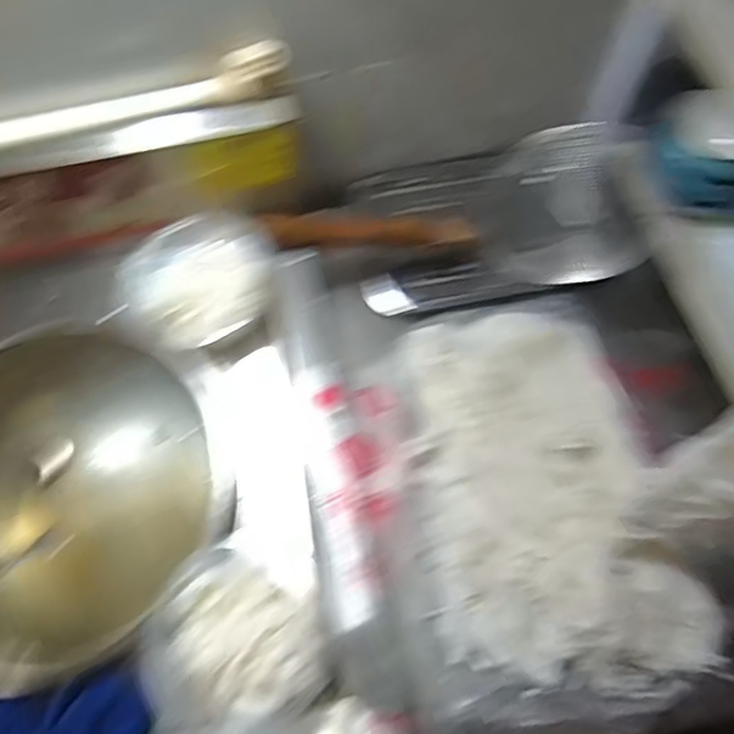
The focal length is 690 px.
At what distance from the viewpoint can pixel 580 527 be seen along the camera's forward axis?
0.689m

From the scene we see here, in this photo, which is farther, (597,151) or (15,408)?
(597,151)

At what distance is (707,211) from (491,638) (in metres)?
0.539

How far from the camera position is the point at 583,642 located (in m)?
0.655

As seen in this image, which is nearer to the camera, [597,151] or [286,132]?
[286,132]

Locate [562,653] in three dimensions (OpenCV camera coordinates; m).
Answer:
(0.177, 0.256, 0.658)

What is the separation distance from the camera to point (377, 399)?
713 mm

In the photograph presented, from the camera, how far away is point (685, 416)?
0.723 meters

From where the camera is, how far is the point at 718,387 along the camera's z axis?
0.743m

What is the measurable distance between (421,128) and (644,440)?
16.77 inches

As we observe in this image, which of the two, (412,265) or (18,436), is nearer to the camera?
(18,436)

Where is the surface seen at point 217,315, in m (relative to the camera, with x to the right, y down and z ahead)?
(-0.150, -0.052, 0.687)

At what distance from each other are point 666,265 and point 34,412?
70.7 cm

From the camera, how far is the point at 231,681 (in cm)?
54.2

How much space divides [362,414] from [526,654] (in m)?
0.264

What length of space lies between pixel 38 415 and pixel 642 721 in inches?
25.00

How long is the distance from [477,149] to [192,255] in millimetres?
368

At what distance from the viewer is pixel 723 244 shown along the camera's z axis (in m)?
0.818

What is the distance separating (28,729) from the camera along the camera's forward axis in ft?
1.898

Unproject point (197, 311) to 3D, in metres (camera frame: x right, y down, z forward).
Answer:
(-0.168, -0.056, 0.680)

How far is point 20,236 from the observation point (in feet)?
2.314
